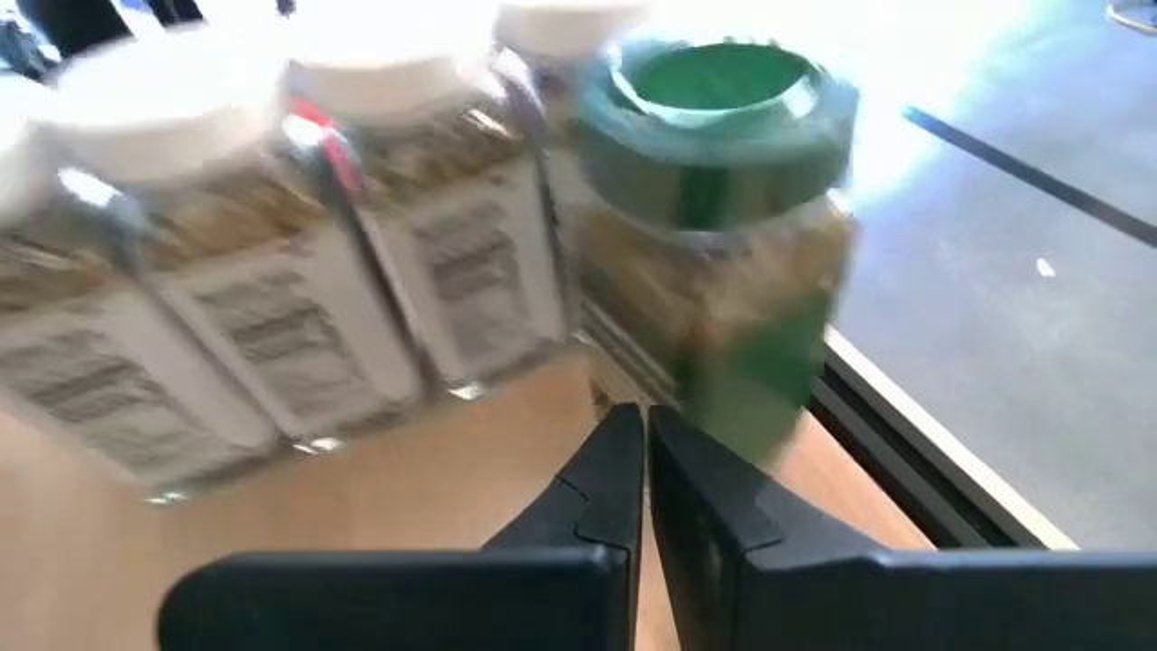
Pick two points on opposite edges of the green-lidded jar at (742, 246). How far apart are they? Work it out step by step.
Real size ≈ 4.7 cm
Endpoints: (583, 242), (851, 249)
Size in the image = sqrt((851 - 583)^2 + (249 - 242)^2) = 268 px
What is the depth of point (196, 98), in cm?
10.4
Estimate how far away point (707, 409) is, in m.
0.110
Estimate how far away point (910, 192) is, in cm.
153.5
